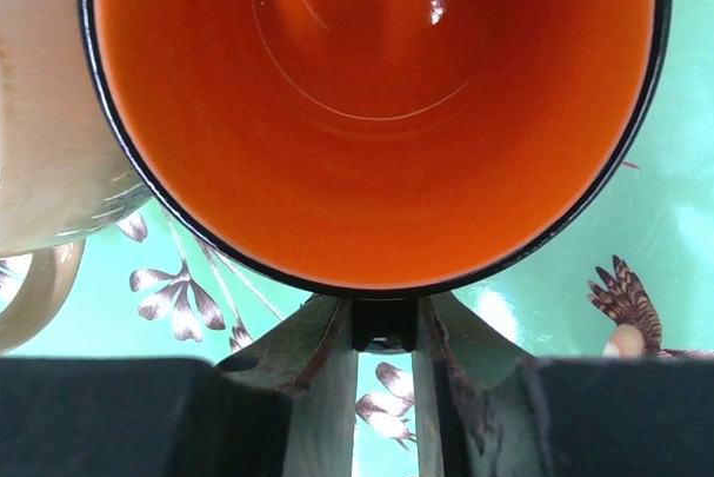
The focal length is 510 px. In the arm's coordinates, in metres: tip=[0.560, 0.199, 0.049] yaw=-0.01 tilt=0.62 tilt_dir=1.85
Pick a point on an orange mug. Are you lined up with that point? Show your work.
Orange mug: pixel (374, 74)
Where the gripper would land if it went straight down: (406, 227)
Offset right in the picture ≈ -0.004 m
Offset up in the picture ≈ 0.054 m
Picture right, in the arm's axes = (cos(yaw), sin(yaw)) = (cos(-0.01), sin(-0.01)) = (1.000, -0.010)
Picture up, in the arm's axes = (-sin(yaw), cos(yaw)) = (0.010, 1.000)
Move = offset right * picture right + offset up * picture up = -0.004 * (1.000, -0.010) + 0.054 * (0.010, 1.000) = (-0.003, 0.054) m
Goal = tip + move = (0.560, 0.199) + (-0.003, 0.054) = (0.557, 0.253) m
Distance to move = sqrt((-0.003)^2 + 0.054^2) = 0.054 m
Lined up (within 0.02 m)? 0.054 >= 0.02, so no
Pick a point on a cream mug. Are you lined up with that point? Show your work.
Cream mug: pixel (11, 179)
Where the gripper would land if it went straight down: (406, 227)
Offset right in the picture ≈ -0.068 m
Offset up in the picture ≈ 0.035 m
Picture right, in the arm's axes = (cos(yaw), sin(yaw)) = (cos(-0.01), sin(-0.01)) = (1.000, -0.010)
Picture up, in the arm's axes = (-sin(yaw), cos(yaw)) = (0.010, 1.000)
Move = offset right * picture right + offset up * picture up = -0.068 * (1.000, -0.010) + 0.035 * (0.010, 1.000) = (-0.068, 0.036) m
Goal = tip + move = (0.560, 0.199) + (-0.068, 0.036) = (0.492, 0.235) m
Distance to move = sqrt((-0.068)^2 + 0.036^2) = 0.077 m
Lined up (within 0.02 m)? 0.077 >= 0.02, so no
